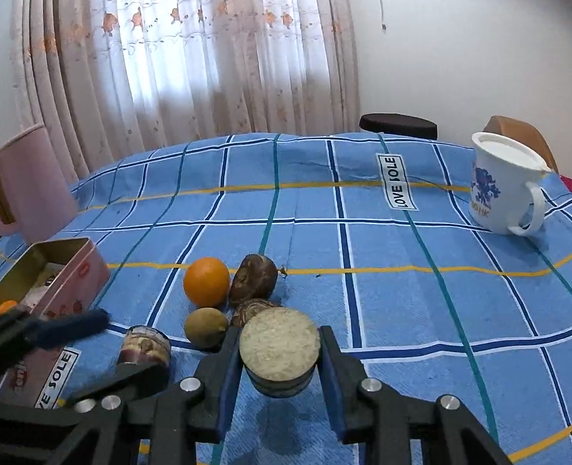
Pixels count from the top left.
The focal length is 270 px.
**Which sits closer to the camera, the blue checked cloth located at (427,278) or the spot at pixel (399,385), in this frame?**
The nearer one is the spot at pixel (399,385).

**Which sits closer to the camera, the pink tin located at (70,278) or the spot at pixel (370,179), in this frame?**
The nearer one is the pink tin located at (70,278).

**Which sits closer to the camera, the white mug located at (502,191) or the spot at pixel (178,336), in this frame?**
The nearer one is the spot at pixel (178,336).

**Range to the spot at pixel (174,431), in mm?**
Maybe 51 mm.

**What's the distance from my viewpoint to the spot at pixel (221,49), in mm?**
About 1150 mm from the camera.

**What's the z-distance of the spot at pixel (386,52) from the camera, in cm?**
About 185.4 cm from the camera.

